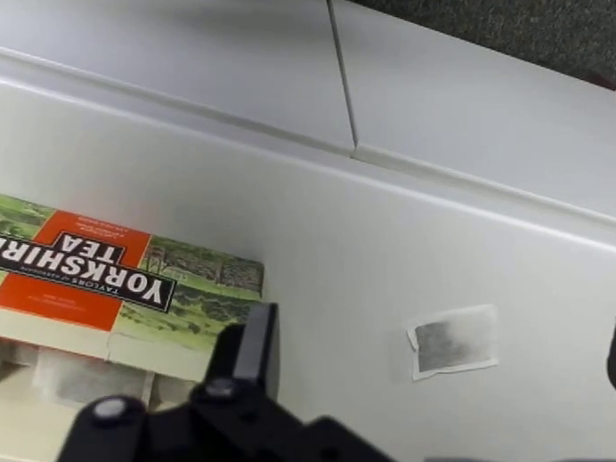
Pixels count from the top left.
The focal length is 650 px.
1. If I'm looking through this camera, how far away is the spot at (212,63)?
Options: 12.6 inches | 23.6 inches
23.6 inches
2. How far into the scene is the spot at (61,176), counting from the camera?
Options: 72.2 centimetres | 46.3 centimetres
46.3 centimetres
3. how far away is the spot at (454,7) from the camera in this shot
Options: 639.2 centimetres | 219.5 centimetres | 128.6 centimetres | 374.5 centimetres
128.6 centimetres
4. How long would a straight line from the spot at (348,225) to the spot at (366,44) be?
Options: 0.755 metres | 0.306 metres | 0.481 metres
0.481 metres
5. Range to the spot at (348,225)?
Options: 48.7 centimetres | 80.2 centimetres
48.7 centimetres
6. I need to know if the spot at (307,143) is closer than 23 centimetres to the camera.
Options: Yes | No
No
